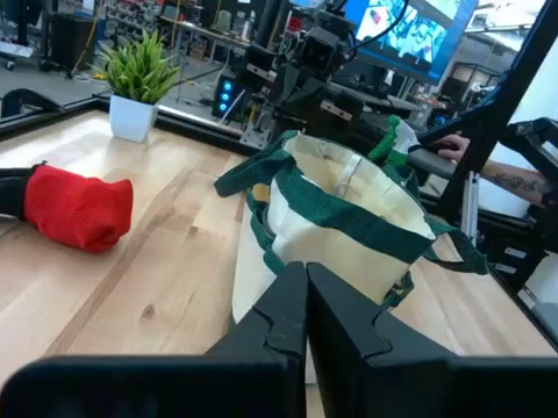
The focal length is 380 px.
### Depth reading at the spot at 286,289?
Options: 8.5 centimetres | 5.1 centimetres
8.5 centimetres

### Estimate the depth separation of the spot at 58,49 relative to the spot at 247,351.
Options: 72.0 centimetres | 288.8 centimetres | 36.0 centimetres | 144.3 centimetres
288.8 centimetres

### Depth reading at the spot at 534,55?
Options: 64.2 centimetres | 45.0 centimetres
64.2 centimetres

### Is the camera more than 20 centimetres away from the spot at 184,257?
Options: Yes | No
Yes

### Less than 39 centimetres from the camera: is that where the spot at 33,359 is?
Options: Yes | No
Yes

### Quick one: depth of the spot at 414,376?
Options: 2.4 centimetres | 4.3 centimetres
4.3 centimetres

